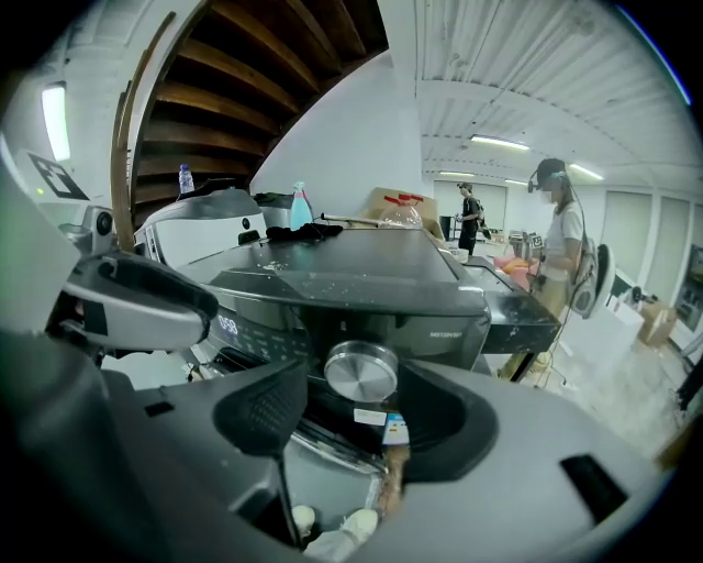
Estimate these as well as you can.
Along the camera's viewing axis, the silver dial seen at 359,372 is 0.12 metres out.
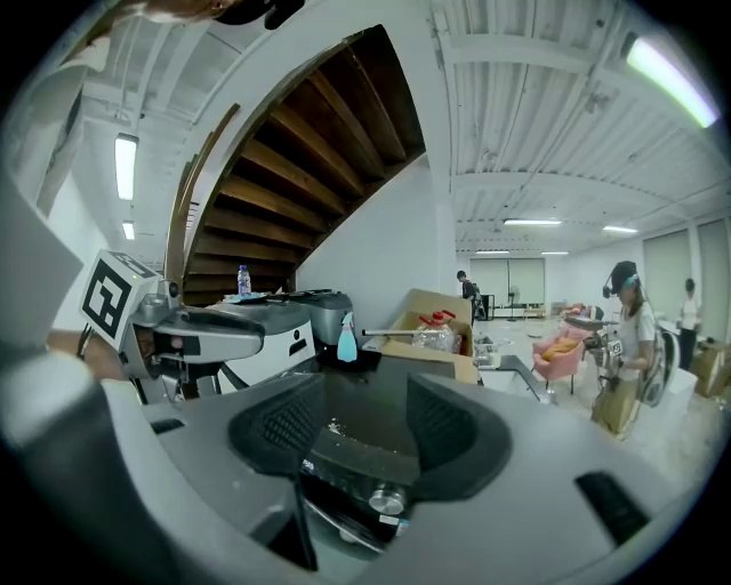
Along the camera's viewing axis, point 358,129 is 1.01 metres out.
